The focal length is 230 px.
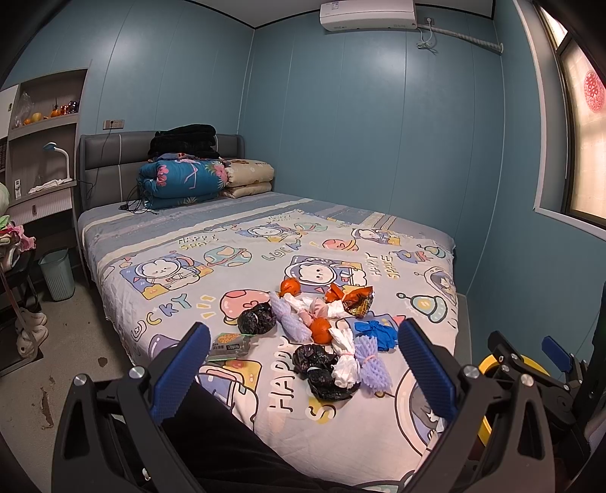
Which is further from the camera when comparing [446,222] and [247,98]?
[247,98]

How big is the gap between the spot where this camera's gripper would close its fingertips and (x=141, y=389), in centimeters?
9.3

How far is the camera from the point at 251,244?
93.1cm

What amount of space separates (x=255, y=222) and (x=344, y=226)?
0.51 meters

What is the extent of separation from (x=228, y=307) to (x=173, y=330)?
151mm

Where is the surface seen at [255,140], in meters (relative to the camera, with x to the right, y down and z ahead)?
(-0.535, -1.315, 2.335)

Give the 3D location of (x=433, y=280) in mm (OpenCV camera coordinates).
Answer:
(484, 82, 766)

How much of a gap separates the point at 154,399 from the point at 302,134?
2324mm

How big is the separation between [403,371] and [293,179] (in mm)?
2117

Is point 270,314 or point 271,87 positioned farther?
point 271,87

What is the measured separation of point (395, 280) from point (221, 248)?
2.148 feet

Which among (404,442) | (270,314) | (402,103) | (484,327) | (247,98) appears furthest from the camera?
(247,98)

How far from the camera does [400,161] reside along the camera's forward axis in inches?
64.55

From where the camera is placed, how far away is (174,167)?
1306 millimetres

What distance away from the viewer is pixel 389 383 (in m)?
0.33

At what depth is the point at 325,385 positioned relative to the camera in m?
0.33

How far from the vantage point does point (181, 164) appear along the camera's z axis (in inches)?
53.63

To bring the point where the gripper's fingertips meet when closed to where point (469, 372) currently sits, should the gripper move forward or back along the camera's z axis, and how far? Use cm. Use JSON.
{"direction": "back", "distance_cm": 6.6}

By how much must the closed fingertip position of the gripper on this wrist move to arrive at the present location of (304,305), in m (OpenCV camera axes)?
(0.003, 0.079, 0.423)

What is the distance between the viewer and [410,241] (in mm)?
1154

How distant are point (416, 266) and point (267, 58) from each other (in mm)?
2682

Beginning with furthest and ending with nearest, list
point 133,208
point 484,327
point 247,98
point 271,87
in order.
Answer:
point 247,98 > point 271,87 > point 133,208 > point 484,327

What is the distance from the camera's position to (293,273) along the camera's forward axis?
74.8 centimetres

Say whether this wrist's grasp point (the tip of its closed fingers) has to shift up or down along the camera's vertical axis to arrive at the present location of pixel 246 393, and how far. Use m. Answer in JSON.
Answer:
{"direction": "down", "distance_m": 0.180}

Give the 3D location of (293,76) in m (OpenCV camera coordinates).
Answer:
(-0.098, -1.853, 1.859)

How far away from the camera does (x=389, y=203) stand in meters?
1.80

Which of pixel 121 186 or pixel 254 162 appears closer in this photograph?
pixel 121 186
